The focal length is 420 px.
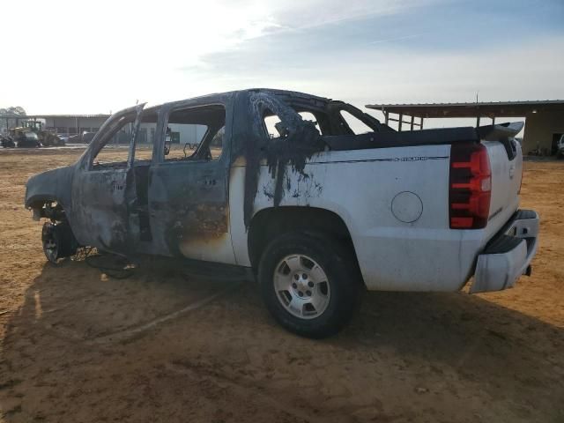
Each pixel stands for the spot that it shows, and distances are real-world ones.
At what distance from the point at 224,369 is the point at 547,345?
8.18 ft

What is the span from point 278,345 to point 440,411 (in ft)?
4.18

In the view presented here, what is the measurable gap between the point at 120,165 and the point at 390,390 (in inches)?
141

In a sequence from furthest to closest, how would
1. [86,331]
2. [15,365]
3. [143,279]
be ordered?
1. [143,279]
2. [86,331]
3. [15,365]

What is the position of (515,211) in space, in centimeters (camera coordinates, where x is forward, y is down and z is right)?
(390, 0, 216)

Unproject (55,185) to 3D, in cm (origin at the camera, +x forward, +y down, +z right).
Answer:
(541, -33, -289)

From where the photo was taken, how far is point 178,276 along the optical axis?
514cm

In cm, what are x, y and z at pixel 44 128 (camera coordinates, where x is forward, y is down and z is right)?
(6156, -1212, -3456)

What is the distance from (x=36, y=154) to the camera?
3219cm

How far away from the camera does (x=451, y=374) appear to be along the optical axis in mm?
2900

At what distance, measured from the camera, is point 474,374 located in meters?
2.91

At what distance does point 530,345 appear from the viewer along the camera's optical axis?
131 inches

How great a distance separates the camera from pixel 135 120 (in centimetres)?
471

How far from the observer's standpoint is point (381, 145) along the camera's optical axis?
115 inches

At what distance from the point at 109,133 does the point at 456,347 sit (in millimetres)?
4298

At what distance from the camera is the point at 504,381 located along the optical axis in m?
2.81

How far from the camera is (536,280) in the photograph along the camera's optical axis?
4.77 m

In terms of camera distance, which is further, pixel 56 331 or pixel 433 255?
pixel 56 331

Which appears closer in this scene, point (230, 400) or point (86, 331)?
point (230, 400)

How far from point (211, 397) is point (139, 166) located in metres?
2.67

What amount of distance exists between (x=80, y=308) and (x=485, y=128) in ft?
12.7

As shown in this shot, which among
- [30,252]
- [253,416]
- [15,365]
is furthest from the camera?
[30,252]

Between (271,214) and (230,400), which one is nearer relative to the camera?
(230,400)
